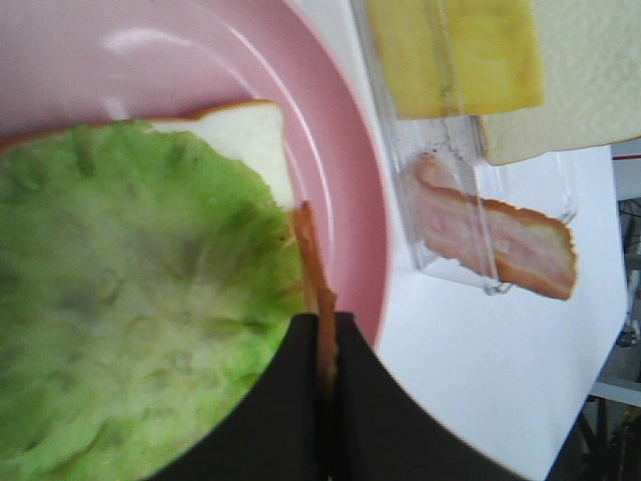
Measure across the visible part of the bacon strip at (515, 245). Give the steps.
Actual span ~ 9.3 cm
Edges: (412, 192), (576, 277)
Apparent span = sqrt((576 - 412)**2 + (277 - 192)**2) = 185 px
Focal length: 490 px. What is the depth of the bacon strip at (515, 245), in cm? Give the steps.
Depth = focal length * actual span / apparent span = 490 * 9.3 / 185 = 24.6 cm
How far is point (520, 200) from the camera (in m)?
0.373
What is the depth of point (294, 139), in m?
0.211
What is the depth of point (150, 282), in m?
0.150
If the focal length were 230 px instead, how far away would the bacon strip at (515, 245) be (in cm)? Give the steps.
Depth = focal length * actual span / apparent span = 230 * 9.3 / 185 = 11.6 cm
